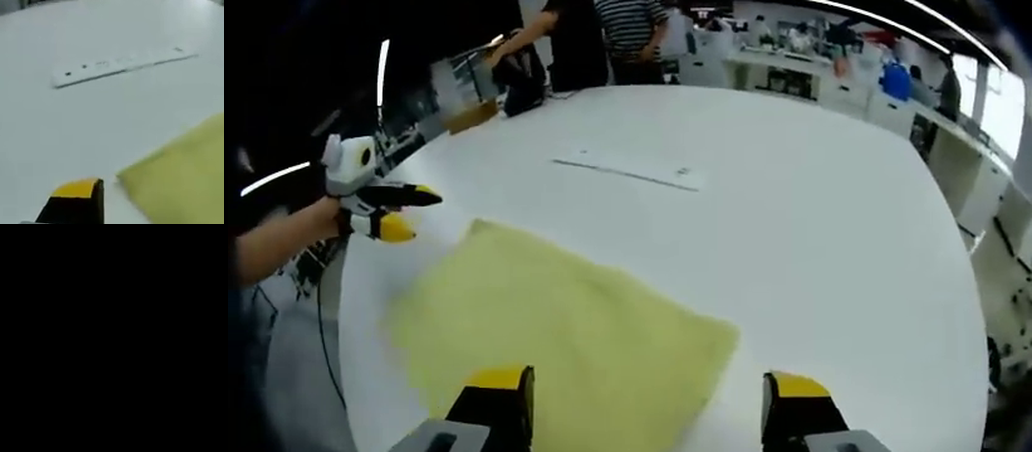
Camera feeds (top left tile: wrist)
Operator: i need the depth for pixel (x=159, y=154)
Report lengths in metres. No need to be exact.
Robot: ~0.22 m
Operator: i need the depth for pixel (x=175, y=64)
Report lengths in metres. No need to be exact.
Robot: ~0.37 m
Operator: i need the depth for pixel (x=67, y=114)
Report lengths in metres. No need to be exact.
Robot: ~0.29 m
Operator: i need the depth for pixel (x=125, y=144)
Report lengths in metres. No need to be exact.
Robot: ~0.24 m
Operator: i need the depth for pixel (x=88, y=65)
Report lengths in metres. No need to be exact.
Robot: ~0.37 m
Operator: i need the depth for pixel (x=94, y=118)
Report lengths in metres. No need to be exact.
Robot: ~0.28 m
